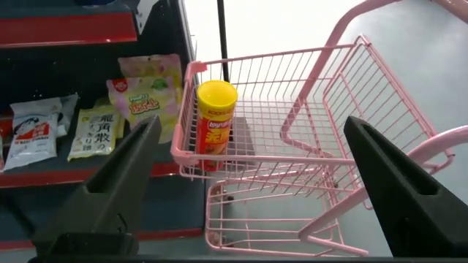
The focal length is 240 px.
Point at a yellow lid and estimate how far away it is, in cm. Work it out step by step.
Position in the image: (216, 92)
Edges: (197, 94), (237, 94)
Apparent size = 237 − 197 = 40 px
Physical size ≈ 6.5 cm
Depth = focal length × physical size ÷ apparent size = 240 × 6.5 ÷ 40 = 39.0 cm
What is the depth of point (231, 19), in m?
2.336
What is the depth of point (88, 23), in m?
0.355
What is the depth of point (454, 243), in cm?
6.2
